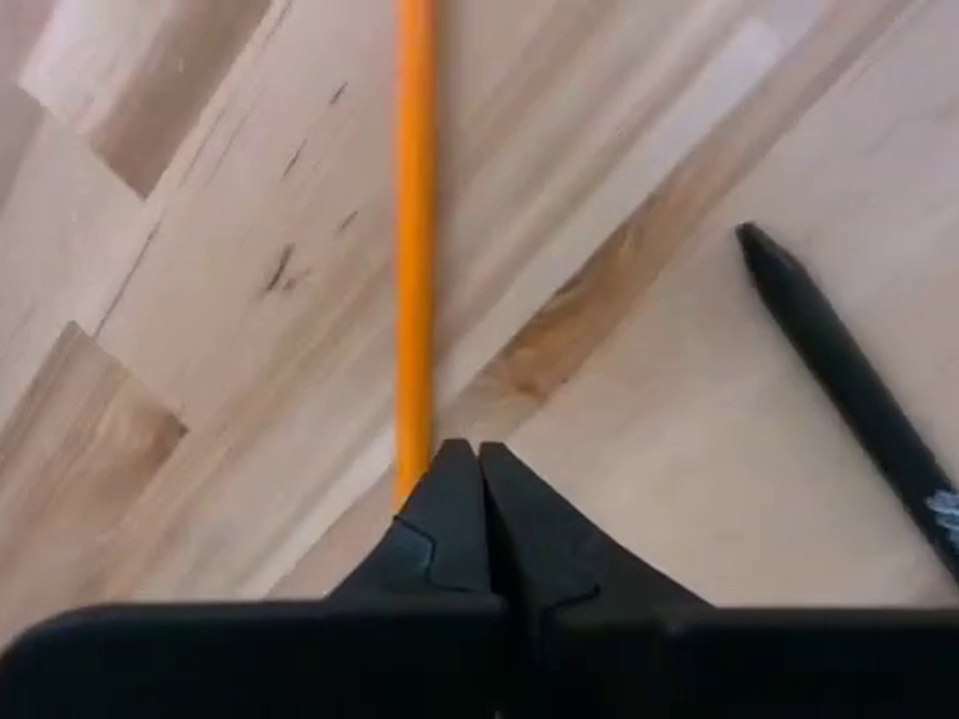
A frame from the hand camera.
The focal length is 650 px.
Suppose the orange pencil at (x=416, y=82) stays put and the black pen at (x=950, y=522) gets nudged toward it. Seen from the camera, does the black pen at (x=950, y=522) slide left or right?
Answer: left
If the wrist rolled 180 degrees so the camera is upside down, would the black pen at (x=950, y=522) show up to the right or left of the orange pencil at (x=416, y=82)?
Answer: left
